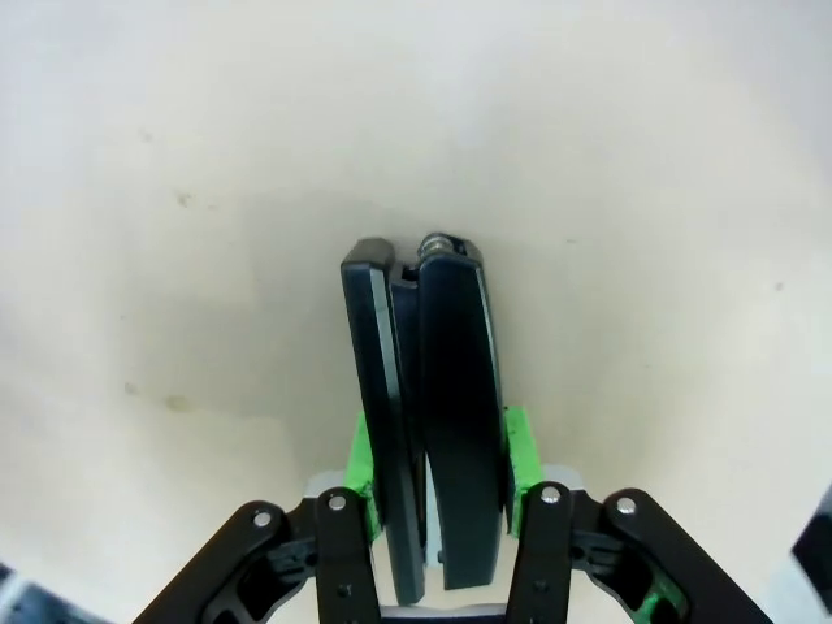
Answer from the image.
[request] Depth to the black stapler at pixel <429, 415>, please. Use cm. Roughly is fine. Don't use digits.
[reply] Twelve centimetres
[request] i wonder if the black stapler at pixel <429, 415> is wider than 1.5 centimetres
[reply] Yes
